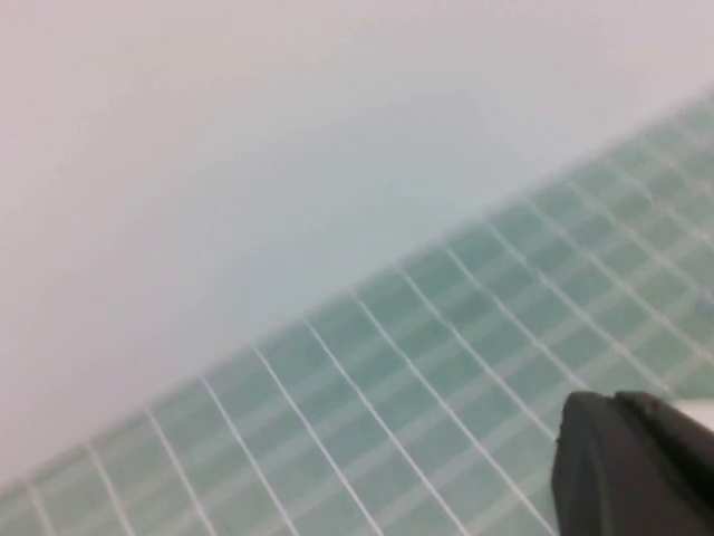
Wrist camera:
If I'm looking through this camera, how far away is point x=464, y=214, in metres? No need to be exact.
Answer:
0.63 m or so.
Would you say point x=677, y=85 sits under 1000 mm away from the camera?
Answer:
Yes.
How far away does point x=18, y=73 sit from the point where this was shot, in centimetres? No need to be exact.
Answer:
Around 35 cm.
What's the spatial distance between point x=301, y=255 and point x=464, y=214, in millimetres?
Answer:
Looks like 174 mm.
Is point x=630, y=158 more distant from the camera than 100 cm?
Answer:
No.
